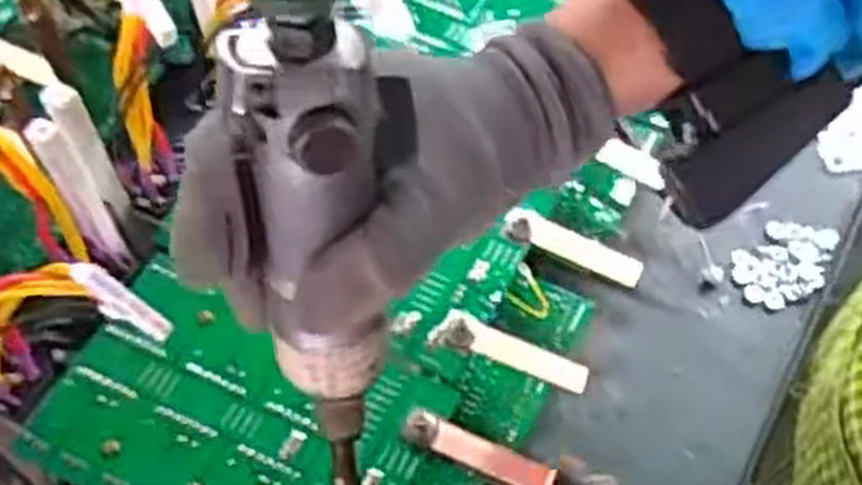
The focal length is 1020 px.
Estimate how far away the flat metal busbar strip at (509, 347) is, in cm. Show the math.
Edges: (436, 325), (589, 379)
Physical size ≈ 8.3 cm
Size in pixels = √((589 - 436)² + (379 - 325)²) = 162 px
Depth = focal length × physical size / size in pixels = 1020 × 8.3 / 162 = 52.3 cm
